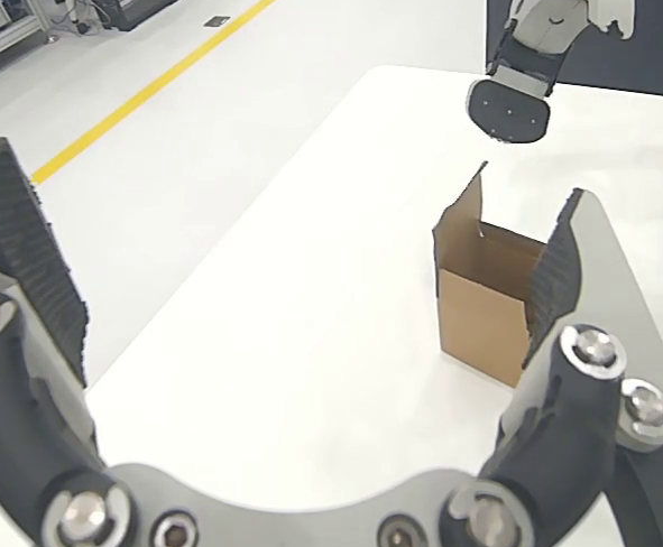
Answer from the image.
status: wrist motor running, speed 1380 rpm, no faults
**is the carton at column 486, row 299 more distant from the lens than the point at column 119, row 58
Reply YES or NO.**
NO.

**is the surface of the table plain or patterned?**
plain

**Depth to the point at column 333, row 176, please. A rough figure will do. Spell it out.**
Seventy-two centimetres.

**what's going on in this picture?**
a gripper is held over a white table with an open cardboard box on it, and part of another robotic-looking device shows at the top right.

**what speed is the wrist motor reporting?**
the wrist motor is reporting 1380 rpm.

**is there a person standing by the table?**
no, there's nobody in view.

